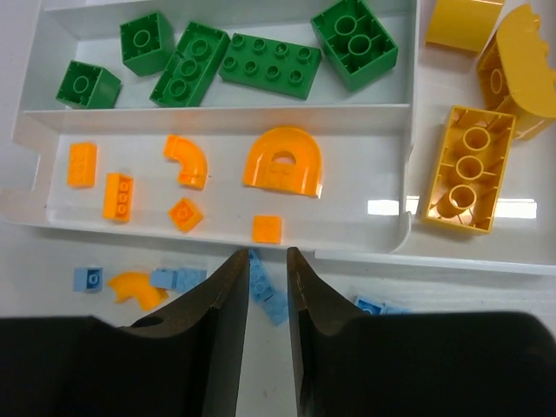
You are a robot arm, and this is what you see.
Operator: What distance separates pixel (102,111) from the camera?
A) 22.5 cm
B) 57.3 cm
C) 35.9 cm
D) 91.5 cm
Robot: A
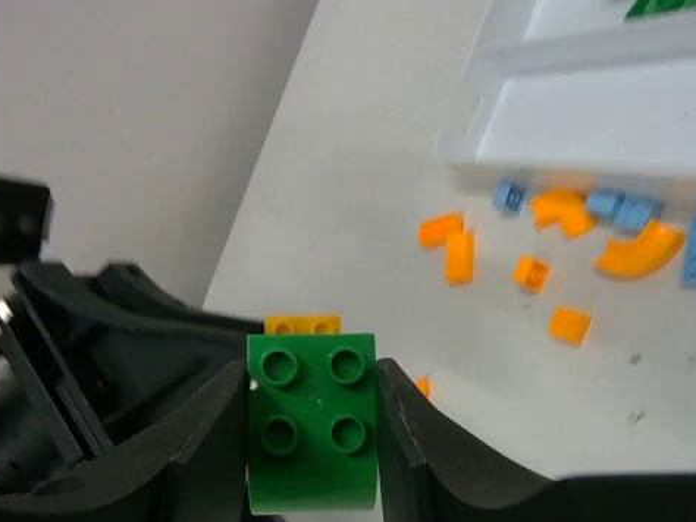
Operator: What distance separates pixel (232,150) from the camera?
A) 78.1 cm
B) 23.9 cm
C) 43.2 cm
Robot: A
